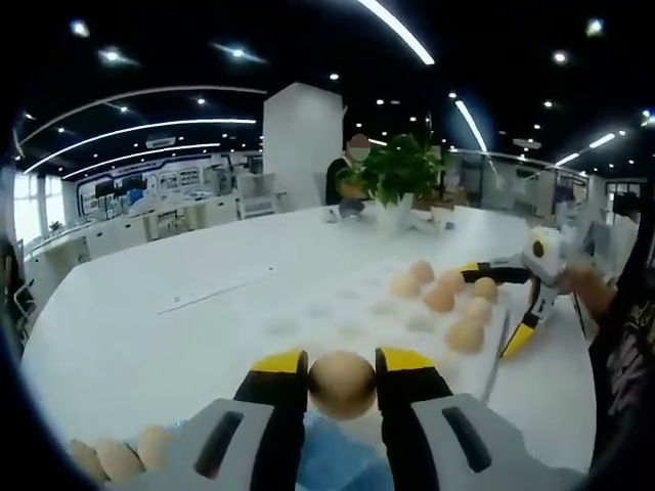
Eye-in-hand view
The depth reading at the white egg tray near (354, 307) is 0.25 metres.
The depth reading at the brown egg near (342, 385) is 0.09 metres.
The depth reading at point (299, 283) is 0.37 metres.
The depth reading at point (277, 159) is 3.35 metres.
